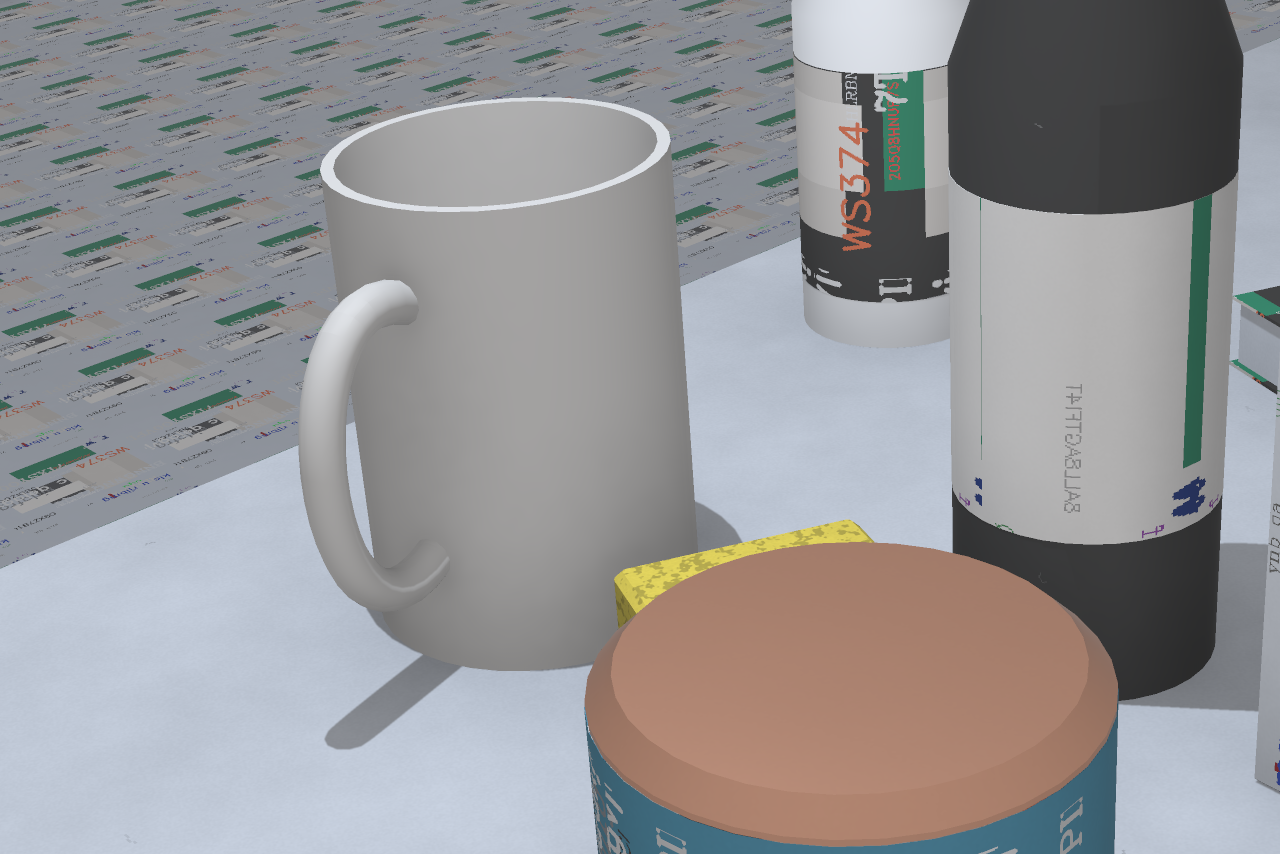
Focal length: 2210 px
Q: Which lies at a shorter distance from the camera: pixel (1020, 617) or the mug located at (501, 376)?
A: The closer one is pixel (1020, 617).
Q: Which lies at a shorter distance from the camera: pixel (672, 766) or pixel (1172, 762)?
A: The closer one is pixel (672, 766).
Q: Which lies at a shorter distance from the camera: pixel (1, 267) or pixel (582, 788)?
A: The closer one is pixel (582, 788).
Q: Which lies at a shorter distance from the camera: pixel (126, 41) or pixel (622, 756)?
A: The closer one is pixel (622, 756).
